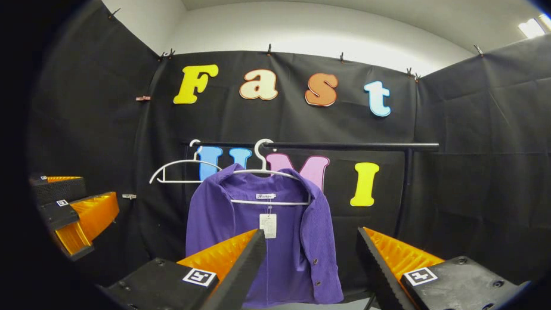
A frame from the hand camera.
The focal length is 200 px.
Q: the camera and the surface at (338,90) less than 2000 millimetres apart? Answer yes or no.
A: Yes
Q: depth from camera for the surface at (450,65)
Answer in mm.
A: 786 millimetres
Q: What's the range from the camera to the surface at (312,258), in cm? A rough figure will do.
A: 51 centimetres
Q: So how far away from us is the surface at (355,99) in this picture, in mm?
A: 1108 millimetres
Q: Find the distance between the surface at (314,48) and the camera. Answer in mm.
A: 1260 millimetres
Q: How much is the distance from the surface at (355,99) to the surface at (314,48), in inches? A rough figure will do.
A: 24 inches
